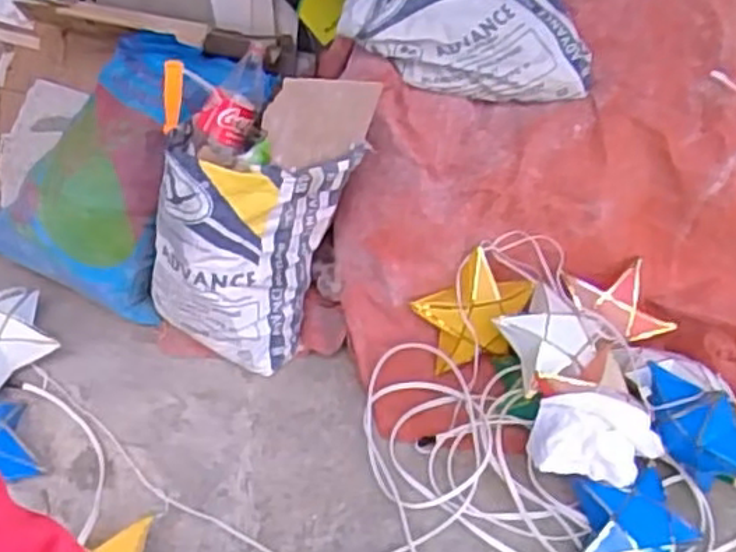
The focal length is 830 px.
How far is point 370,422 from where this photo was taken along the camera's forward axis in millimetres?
1686

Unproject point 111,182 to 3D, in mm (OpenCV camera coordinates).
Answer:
(-491, -179, 1577)

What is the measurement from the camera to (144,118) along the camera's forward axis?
1612mm

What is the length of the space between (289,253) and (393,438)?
1.385ft

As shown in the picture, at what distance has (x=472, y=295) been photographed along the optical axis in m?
1.730

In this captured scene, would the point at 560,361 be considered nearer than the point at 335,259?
Yes

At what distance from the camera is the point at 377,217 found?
1768 millimetres

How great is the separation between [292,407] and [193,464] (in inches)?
9.27

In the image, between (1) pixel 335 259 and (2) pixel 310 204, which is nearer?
(2) pixel 310 204

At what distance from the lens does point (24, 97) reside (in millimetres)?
1954

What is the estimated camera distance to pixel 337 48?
2055 millimetres

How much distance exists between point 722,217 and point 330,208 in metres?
0.823

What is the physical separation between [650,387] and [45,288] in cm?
124.9

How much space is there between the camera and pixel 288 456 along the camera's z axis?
161.5 centimetres

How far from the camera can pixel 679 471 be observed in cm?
165.1

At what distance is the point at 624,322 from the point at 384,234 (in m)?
0.553

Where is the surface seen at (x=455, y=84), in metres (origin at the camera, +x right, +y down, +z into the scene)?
(0.185, -0.404, 1.759)

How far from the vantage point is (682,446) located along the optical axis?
160.2 cm

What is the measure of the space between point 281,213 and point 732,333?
101.9cm

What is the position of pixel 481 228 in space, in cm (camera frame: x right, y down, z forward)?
(23.4, -9.9, 173.4)
